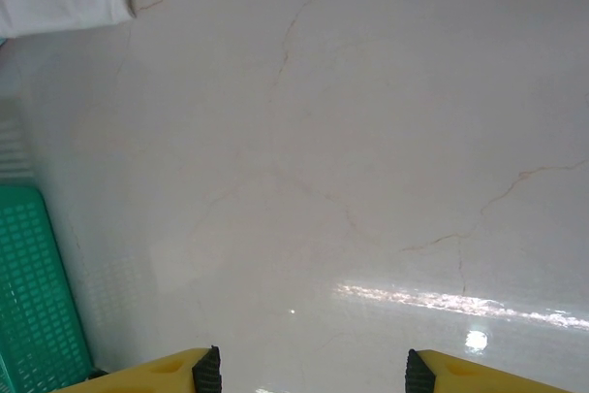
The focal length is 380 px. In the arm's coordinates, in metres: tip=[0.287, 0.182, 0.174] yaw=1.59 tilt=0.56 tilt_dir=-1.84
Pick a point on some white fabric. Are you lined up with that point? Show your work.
White fabric: pixel (24, 16)
Spot straight below the gripper: (452, 216)
Offset right in the image ≈ -0.384 m
Offset up in the image ≈ 0.139 m
Image right, in the arm's axes = (cos(yaw), sin(yaw)) = (cos(1.59), sin(1.59)) = (-0.019, 1.000)
Image up, in the arm's axes = (-sin(yaw), cos(yaw)) = (-1.000, -0.019)
Move = offset right * image right + offset up * image up = -0.384 * (-0.019, 1.000) + 0.139 * (-1.000, -0.019) = (-0.132, -0.387) m
Goal = tip + move = (0.287, 0.182) + (-0.132, -0.387) = (0.155, -0.205) m
Distance to move = sqrt((-0.132)^2 + (-0.387)^2) = 0.409 m
Lined up (within 0.02 m)? 0.409 >= 0.02, so no
